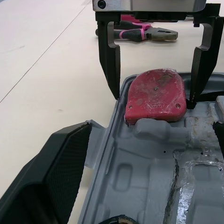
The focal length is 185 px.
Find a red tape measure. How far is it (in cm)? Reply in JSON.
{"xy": [154, 95], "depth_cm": 18.0}
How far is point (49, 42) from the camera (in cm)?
38.2
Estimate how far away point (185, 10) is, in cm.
12.1
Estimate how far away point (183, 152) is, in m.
0.16
